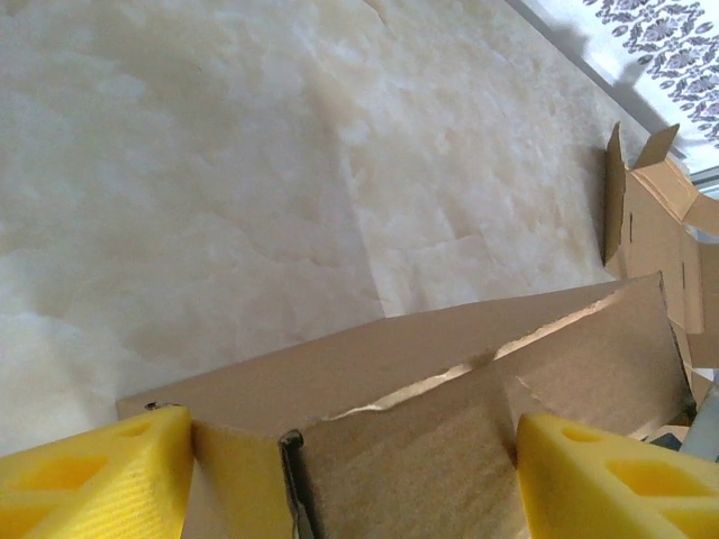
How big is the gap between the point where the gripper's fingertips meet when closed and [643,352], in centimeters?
9.7

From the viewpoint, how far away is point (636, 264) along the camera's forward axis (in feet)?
1.608

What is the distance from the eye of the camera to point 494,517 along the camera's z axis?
8.8 cm

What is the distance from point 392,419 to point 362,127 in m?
0.242

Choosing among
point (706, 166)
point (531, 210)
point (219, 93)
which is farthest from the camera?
point (706, 166)

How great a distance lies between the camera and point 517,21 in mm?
431

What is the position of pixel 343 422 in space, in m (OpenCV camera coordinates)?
(-0.001, 0.024, 0.072)

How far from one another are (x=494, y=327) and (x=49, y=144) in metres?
0.190

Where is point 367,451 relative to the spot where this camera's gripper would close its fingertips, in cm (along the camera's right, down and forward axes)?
(0.2, -0.5, -2.1)

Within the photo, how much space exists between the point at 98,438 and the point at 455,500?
0.065 metres

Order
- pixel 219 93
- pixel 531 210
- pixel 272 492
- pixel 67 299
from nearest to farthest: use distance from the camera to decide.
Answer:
pixel 272 492 → pixel 67 299 → pixel 219 93 → pixel 531 210

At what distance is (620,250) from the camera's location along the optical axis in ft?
1.551

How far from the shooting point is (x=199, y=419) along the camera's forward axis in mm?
92

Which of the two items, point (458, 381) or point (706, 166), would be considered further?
point (706, 166)

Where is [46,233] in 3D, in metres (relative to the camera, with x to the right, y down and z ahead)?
(-0.124, -0.016, 0.177)

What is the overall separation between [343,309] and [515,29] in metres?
0.349

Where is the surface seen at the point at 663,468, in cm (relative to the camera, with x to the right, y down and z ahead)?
(5.0, 3.1, 7.0)

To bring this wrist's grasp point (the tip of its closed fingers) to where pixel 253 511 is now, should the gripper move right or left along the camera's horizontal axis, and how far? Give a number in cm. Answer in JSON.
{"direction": "left", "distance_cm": 1.8}

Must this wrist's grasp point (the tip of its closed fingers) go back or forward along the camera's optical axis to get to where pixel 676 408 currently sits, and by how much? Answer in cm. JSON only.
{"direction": "forward", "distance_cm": 4.5}

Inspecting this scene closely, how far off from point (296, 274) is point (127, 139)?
10.3cm

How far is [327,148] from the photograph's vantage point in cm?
26.7

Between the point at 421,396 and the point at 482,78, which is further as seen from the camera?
the point at 482,78

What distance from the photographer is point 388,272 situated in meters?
0.279

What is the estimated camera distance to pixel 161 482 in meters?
0.078

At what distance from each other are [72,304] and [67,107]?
0.086 meters

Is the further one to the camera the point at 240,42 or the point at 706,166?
the point at 706,166

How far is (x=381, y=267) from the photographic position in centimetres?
27.7
